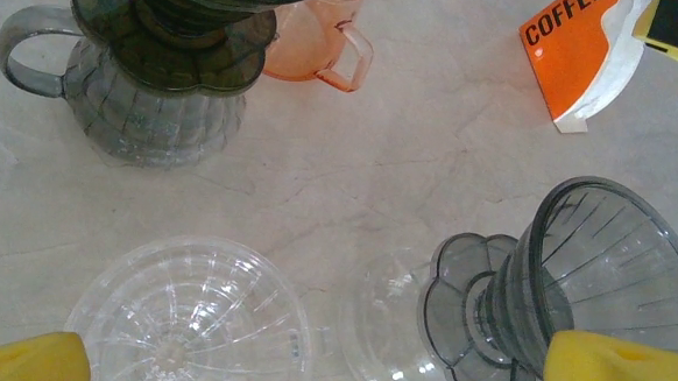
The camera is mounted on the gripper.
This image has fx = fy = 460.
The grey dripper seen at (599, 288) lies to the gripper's right.
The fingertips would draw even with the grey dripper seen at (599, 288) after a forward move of 10.4 cm.
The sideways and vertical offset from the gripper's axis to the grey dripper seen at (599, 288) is 13.6 cm right and 6.7 cm down.
